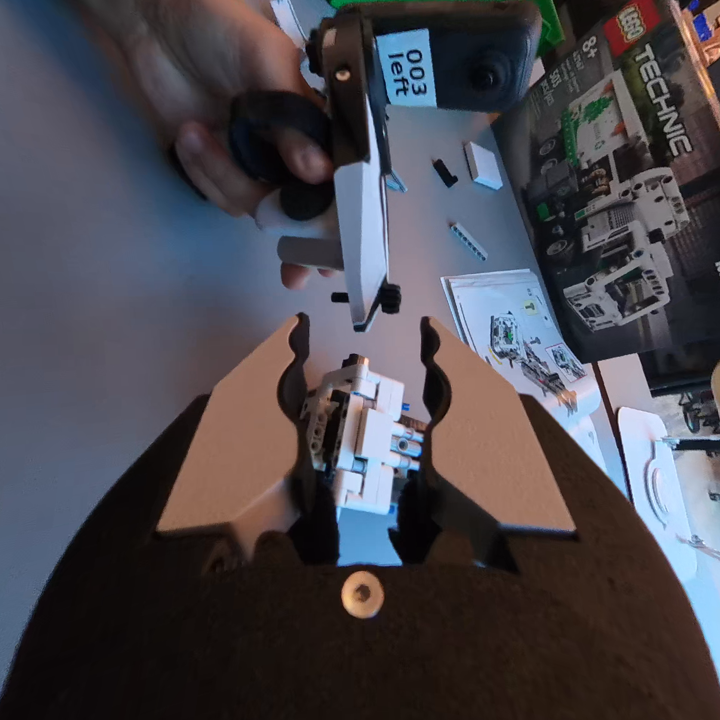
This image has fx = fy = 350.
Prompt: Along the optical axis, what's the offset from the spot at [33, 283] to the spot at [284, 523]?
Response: -99 millimeters.

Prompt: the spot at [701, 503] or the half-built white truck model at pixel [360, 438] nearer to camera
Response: The half-built white truck model at pixel [360, 438].

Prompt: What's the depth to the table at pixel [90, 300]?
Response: 183 millimeters.

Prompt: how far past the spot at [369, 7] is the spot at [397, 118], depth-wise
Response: 179 millimeters.

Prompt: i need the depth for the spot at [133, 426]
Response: 181 millimeters.

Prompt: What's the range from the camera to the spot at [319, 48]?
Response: 182 millimeters.

